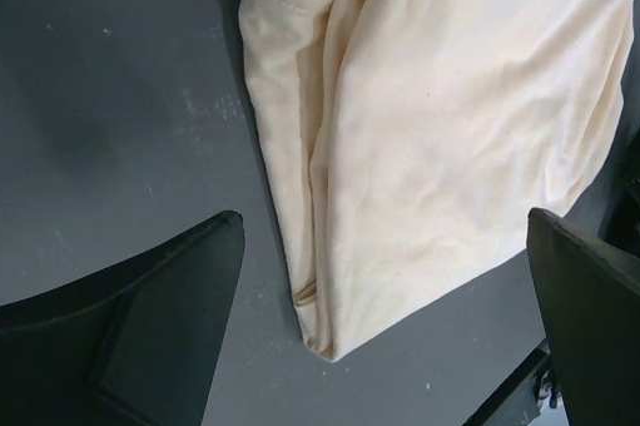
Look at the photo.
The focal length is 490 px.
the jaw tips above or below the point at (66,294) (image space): Above.
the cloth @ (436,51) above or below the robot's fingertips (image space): Above.
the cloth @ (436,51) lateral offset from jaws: 22 mm to the right.
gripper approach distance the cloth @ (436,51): 86 mm.
